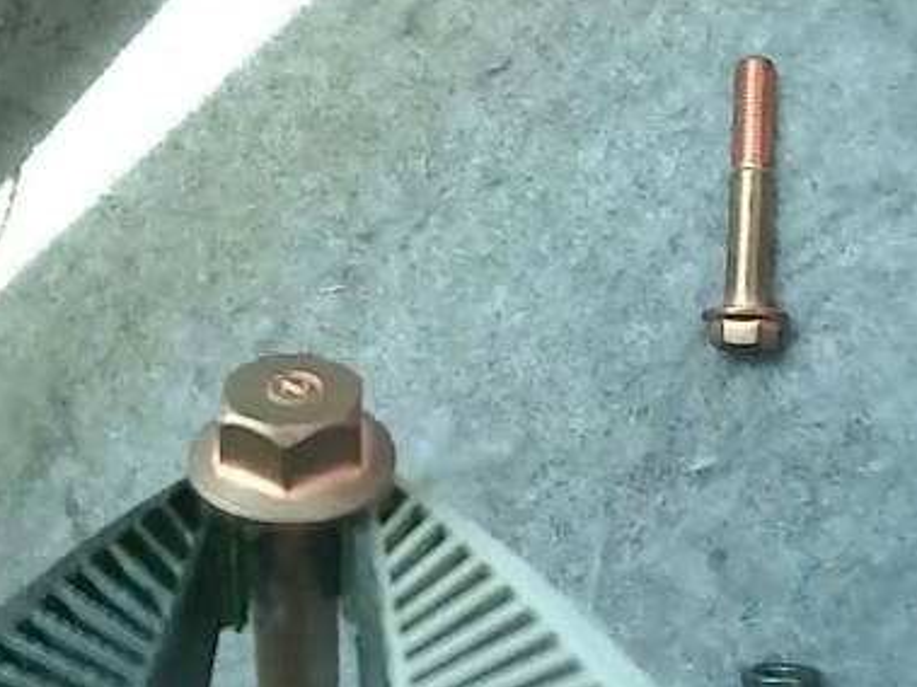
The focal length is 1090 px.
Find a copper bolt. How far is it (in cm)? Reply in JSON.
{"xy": [746, 322], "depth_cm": 26.8}
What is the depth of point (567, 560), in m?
0.291
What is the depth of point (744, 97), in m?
0.279
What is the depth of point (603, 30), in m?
0.298
